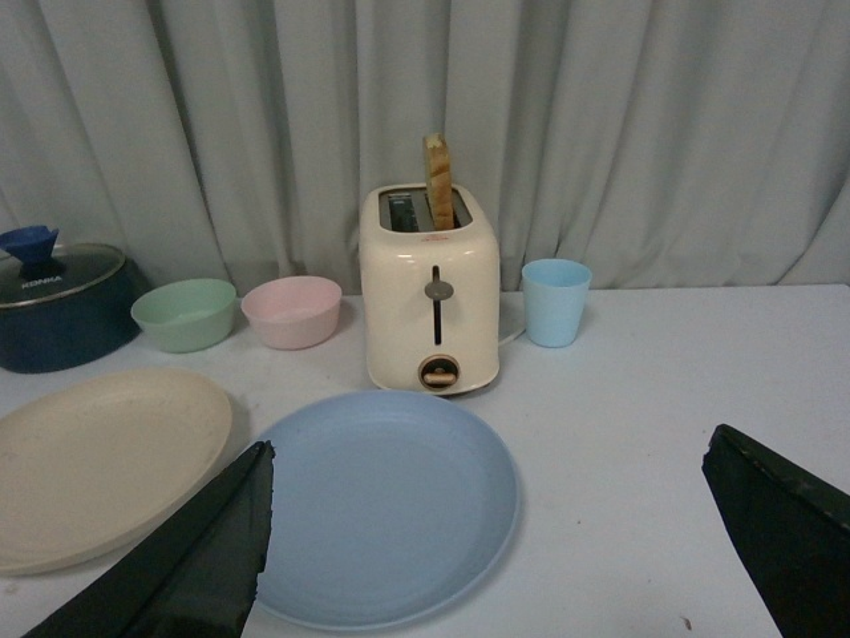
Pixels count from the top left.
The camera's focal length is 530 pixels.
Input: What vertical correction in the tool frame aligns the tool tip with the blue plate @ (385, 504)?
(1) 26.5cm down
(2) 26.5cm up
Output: 1
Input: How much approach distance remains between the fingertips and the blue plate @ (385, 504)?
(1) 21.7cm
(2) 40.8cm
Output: 1
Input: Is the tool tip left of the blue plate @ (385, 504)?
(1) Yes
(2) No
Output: 2
